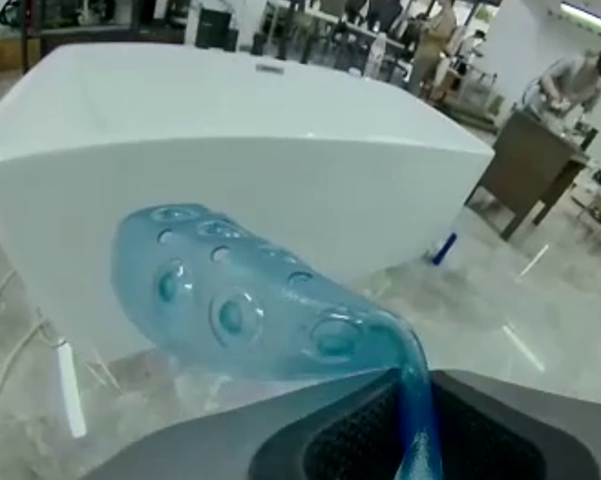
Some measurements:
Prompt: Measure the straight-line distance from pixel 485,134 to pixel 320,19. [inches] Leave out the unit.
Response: 149.1

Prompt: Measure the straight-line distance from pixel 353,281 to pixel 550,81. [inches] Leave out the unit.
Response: 93.5

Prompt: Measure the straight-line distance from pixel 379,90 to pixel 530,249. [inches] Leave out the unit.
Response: 61.4

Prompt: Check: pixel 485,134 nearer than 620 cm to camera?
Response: yes

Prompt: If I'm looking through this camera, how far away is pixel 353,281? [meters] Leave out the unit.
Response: 1.073

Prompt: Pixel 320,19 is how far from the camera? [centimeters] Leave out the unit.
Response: 262.1

